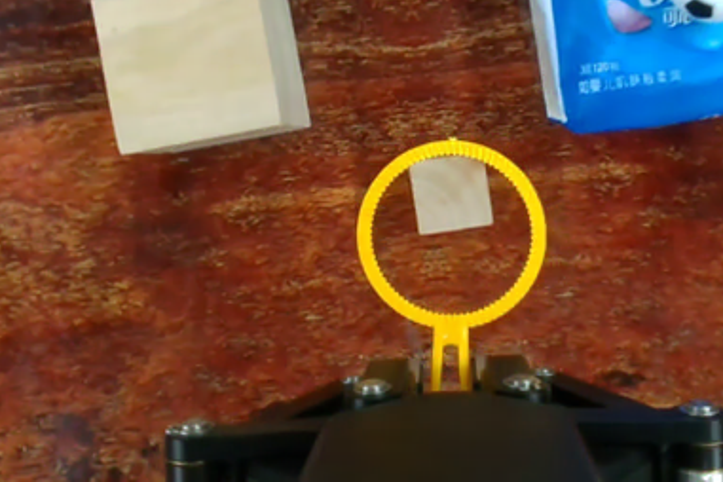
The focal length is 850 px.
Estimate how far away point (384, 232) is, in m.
0.377
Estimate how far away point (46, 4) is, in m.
0.378
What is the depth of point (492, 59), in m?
0.376
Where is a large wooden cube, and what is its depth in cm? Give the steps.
Position in the image: (200, 48)
Edges: (107, 79), (295, 45)
Size in the image = √((295 - 107)² + (79 - 45)²) = 191 px
Physical size ≈ 7.6 cm
Distance from the camera = focal length × physical size / size in the image = 850 × 7.6 / 191 = 33.8 cm
